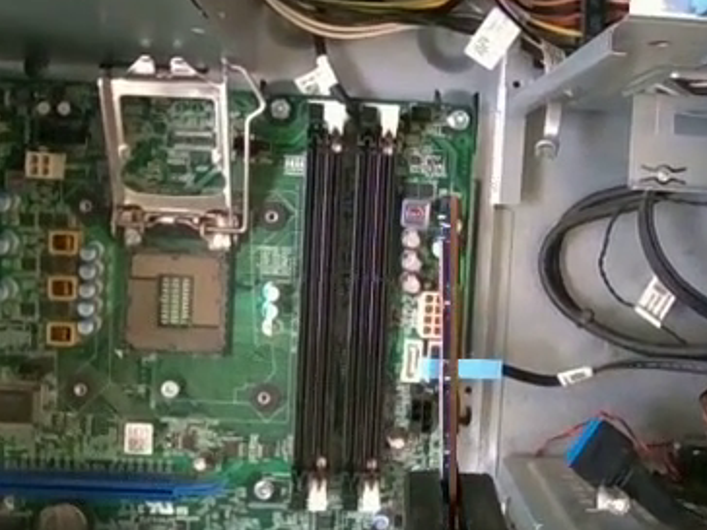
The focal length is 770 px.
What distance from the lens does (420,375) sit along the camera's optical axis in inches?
12.33

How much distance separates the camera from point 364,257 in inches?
12.13

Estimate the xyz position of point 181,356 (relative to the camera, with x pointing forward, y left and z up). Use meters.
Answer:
(0.319, 0.070, -0.037)

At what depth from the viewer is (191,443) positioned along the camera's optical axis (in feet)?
1.054

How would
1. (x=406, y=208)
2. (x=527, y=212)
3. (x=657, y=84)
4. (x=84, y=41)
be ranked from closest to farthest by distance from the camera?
(x=657, y=84) → (x=84, y=41) → (x=406, y=208) → (x=527, y=212)

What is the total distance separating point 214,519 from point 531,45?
0.233 meters

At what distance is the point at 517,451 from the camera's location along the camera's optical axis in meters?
0.337

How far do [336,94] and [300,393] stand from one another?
12.1cm

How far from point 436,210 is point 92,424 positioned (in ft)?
0.545

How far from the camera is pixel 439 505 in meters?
0.143

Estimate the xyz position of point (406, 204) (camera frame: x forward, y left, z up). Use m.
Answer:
(0.305, -0.022, 0.024)

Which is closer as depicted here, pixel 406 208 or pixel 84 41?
pixel 84 41

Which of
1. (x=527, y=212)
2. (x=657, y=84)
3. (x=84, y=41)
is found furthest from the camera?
(x=527, y=212)

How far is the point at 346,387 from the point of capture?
31.3 centimetres

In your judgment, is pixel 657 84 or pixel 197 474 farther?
pixel 197 474

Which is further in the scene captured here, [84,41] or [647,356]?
[647,356]

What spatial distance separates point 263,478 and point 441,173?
0.481 ft

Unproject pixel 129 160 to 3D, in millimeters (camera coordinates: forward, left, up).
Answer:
(309, 89, 42)

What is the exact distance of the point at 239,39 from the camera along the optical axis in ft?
0.933

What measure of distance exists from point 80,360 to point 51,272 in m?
0.037

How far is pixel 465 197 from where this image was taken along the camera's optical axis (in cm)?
31.4

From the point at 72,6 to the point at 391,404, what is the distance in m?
0.189

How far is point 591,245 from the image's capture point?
32.7 cm
